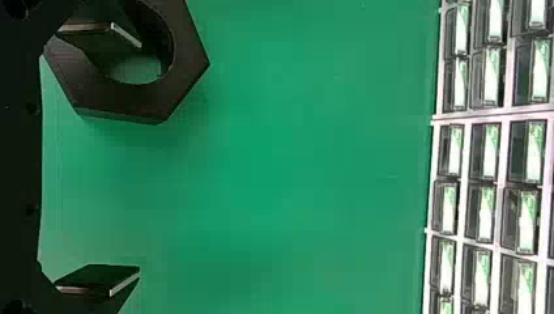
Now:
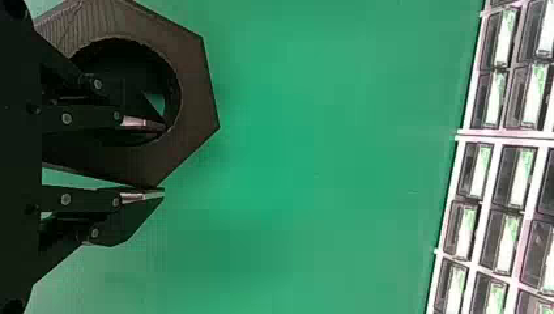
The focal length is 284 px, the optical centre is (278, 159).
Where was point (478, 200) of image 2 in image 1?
[457, 177]
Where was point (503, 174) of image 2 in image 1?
[475, 150]
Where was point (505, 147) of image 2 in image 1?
[473, 125]
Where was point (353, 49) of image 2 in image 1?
[326, 50]
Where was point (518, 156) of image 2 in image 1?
[485, 132]
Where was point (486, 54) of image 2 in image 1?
[448, 45]
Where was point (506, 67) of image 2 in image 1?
[466, 54]
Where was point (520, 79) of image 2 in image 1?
[479, 63]
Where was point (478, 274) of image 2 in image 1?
[465, 245]
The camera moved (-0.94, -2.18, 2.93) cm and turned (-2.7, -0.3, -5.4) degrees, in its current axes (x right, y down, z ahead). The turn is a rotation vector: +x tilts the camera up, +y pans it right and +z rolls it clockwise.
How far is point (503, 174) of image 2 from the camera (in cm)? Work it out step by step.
In image 1: (475, 150)
Lens distortion: small
Without the rotation = (475, 150) rotated by (2.7, 0.3, 5.4) degrees = (478, 155)
Disparity in x = 478 - 503 = -25 px
Pixels from centre = 478 - 278 = 200 px
Depth = (focal length × move right - pixels from centre × move ahead) / disparity = (284 × (-0.94) - 200 × 2.93) / (-25) = (-266.96 - 586) / (-25) = -852.96 / (-25) = 34.1 cm
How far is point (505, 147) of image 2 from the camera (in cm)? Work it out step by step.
In image 1: (473, 125)
Lens distortion: small
Without the rotation = (473, 125) rotated by (2.7, 0.3, 5.4) degrees = (479, 130)
Disparity in x = 479 - 505 = -26 px
Pixels from centre = 479 - 278 = 201 px
Depth = (focal length × move right - pixels from centre × move ahead) / disparity = (284 × (-0.94) - 201 × 2.93) / (-26) = (-266.96 - 588.93) / (-26) = -855.89 / (-26) = 32.9 cm
